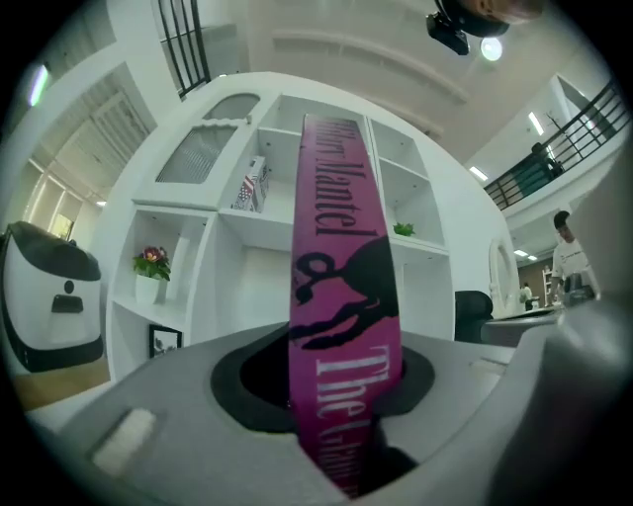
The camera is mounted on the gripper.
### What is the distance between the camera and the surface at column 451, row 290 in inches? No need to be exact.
15 inches

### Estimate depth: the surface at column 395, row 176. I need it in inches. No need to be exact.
20 inches

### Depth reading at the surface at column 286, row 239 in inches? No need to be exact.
17 inches

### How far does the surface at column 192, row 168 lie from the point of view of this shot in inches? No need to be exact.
12 inches

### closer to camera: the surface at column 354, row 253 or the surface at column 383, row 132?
the surface at column 354, row 253

